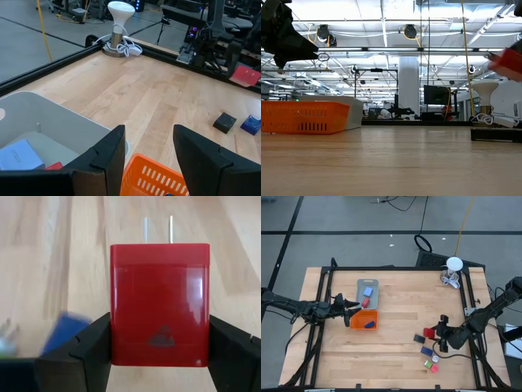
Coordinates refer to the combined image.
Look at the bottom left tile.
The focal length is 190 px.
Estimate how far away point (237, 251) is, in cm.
25.5
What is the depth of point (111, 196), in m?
0.294
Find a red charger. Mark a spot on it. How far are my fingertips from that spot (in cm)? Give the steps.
Where the fingertips would meet: at (155, 318), depth: about 10.9 cm
Red charger: at (160, 304), depth: about 8.2 cm
Forward = object depth - fingertip depth = 8.2 - 10.9 = -2.7 cm
Right of the fingertips: about -0.1 cm
Down from the fingertips: about -1.1 cm
Straight-line distance = sqrt(forward^2 + right^2 + down^2) = sqrt((-2.7)^2 + (-0.1)^2 + (-1.1)^2) = 2.9 cm
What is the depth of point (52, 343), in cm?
17.3
